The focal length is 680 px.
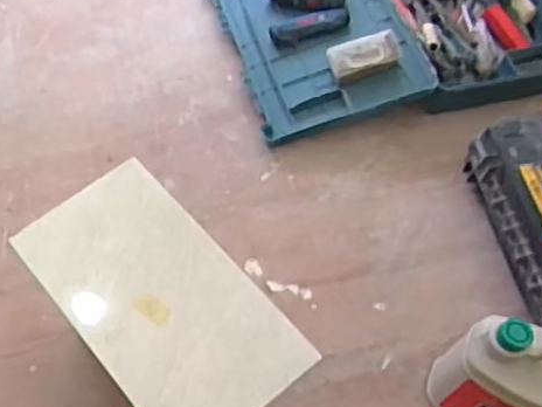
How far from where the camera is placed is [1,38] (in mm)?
1367

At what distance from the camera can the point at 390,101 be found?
1.32 meters

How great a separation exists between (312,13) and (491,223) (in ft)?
1.76

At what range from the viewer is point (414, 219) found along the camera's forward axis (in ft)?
4.18

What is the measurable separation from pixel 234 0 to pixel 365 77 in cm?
34.2

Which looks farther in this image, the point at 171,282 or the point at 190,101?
the point at 190,101

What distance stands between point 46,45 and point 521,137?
2.994ft

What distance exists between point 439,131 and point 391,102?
0.10 meters

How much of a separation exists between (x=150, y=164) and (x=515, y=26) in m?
0.78

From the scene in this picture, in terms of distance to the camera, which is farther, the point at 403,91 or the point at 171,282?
the point at 403,91

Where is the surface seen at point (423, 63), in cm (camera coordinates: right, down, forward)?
(26.2, -25.5, 132.4)

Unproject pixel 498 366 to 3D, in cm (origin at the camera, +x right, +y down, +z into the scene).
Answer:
(27.7, 20.8, 94.6)

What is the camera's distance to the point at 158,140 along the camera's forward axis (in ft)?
4.25

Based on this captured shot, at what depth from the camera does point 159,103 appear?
1336 millimetres

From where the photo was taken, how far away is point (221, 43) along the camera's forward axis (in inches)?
56.09

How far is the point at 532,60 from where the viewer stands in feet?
4.76

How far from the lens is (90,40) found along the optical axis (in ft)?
4.57

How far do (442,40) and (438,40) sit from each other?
17 millimetres

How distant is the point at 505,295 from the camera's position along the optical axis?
3.883 ft

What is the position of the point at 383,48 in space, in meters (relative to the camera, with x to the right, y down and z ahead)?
(0.193, -0.285, 1.320)
